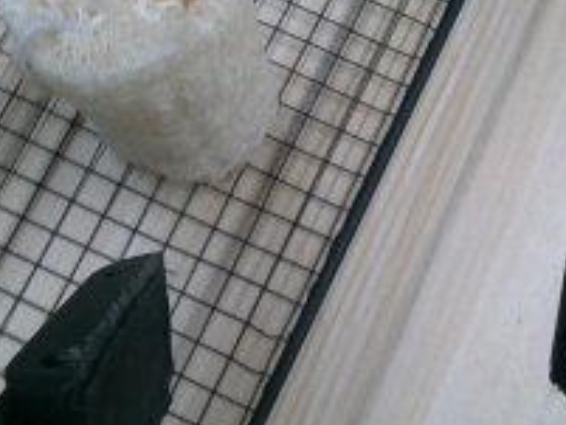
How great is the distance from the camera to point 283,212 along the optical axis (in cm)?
22.4

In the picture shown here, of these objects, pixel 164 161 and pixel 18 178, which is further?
pixel 18 178

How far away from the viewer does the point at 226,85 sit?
17.1 centimetres

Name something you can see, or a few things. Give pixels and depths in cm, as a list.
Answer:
- loofah [136,37]: 14.6 cm

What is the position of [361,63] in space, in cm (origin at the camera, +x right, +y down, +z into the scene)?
(3.0, -5.7, 23.7)

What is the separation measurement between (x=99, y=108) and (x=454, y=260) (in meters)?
0.132

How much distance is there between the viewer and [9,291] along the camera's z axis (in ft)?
0.716

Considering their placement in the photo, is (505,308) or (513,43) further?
(513,43)

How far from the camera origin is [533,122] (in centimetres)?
23.1

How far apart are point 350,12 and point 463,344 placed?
13.3cm

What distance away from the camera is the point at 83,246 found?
0.222 m

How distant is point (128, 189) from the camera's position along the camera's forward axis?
22.6cm

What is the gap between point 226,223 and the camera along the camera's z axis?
0.731 ft

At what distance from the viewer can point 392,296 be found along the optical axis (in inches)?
8.51

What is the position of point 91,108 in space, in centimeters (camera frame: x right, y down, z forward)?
(-4.7, -2.5, 15.5)

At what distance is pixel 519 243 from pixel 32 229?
17.7cm

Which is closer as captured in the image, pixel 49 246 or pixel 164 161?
pixel 164 161

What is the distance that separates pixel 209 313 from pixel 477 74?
0.136 metres
